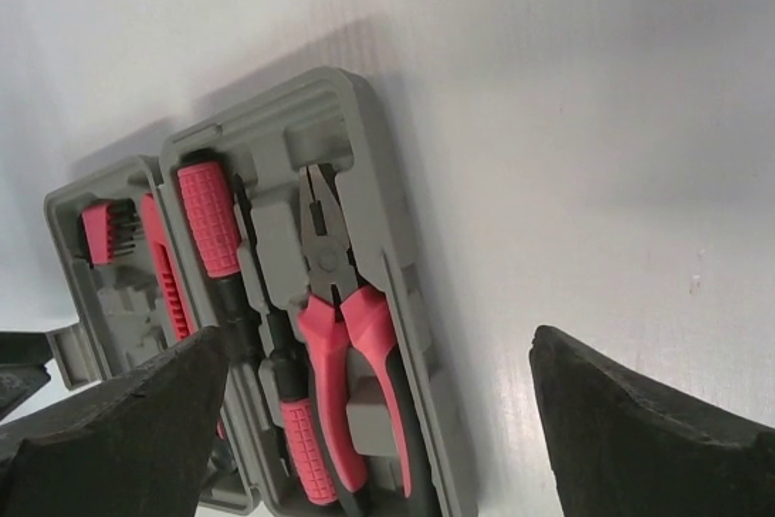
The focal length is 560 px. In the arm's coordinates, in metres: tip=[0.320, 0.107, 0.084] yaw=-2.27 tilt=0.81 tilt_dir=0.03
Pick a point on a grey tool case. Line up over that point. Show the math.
Grey tool case: at (321, 117)
Where the gripper would land: (492, 265)
Offset right in the image ≈ -0.074 m
Offset up in the image ≈ 0.052 m
Image right, in the arm's axes = (cos(yaw), sin(yaw)) = (cos(-2.27), sin(-2.27)) = (-0.644, -0.765)
Image up, in the arm's axes = (-sin(yaw), cos(yaw)) = (0.765, -0.644)
Move = offset right × image right + offset up × image up = -0.074 × (-0.644, -0.765) + 0.052 × (0.765, -0.644) = (0.087, 0.023) m
Target = tip + move = (0.320, 0.107) + (0.087, 0.023) = (0.407, 0.130) m
Length of the move = √(0.087² + 0.023²) = 0.090 m
Lined up before moving (within 0.02 m)? 0.090 ≥ 0.02, so no
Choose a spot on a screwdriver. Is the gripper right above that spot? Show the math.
Screwdriver: at (287, 355)
Where the gripper would land: (492, 265)
Offset right in the image ≈ -0.088 m
Offset up in the image ≈ -0.054 m
Image right, in the arm's axes = (cos(yaw), sin(yaw)) = (cos(-2.27), sin(-2.27)) = (-0.644, -0.765)
Image up, in the arm's axes = (-sin(yaw), cos(yaw)) = (0.765, -0.644)
Move = offset right × image right + offset up × image up = -0.088 × (-0.644, -0.765) + (-0.054) × (0.765, -0.644) = (0.015, 0.102) m
Target = tip + move = (0.320, 0.107) + (0.015, 0.102) = (0.335, 0.209) m
Length of the move = √(0.015² + 0.102²) = 0.103 m
Lined up (within 0.02 m)? 0.103 ≥ 0.02, so no
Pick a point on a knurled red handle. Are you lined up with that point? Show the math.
Knurled red handle: at (207, 202)
Where the gripper would land: (492, 265)
Offset right in the image ≈ -0.130 m
Offset up in the image ≈ 0.013 m
Image right, in the arm's axes = (cos(yaw), sin(yaw)) = (cos(-2.27), sin(-2.27)) = (-0.644, -0.765)
Image up, in the arm's axes = (-sin(yaw), cos(yaw)) = (0.765, -0.644)
Move = offset right × image right + offset up × image up = -0.130 × (-0.644, -0.765) + 0.013 × (0.765, -0.644) = (0.094, 0.091) m
Target = tip + move = (0.320, 0.107) + (0.094, 0.091) = (0.414, 0.198) m
Length of the move = √(0.094² + 0.091²) = 0.131 m
Lined up (within 0.02 m)? 0.131 ≥ 0.02, so no
